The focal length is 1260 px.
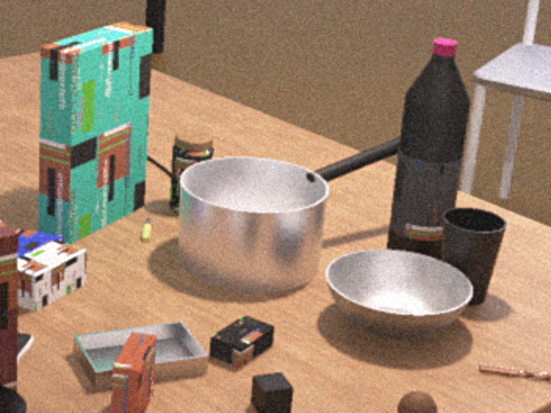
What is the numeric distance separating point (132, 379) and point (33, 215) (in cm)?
58.5

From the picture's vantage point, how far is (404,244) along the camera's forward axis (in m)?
1.76

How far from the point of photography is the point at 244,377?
1444 mm

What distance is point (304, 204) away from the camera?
1.77 m

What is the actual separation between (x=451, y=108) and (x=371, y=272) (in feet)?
0.80

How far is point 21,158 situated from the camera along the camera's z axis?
6.630ft

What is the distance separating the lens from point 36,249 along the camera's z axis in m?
1.59

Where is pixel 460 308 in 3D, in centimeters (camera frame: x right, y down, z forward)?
(22.2, 12.3, 153.0)

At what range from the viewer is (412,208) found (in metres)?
1.74

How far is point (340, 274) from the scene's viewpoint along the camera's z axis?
1622 millimetres

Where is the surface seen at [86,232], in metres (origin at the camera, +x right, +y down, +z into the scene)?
(-0.265, 0.036, 1.761)

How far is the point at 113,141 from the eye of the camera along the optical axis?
176.1 centimetres

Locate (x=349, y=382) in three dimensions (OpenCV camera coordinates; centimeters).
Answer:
(8.5, 20.2, 145.5)

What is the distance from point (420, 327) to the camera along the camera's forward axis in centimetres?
151.3
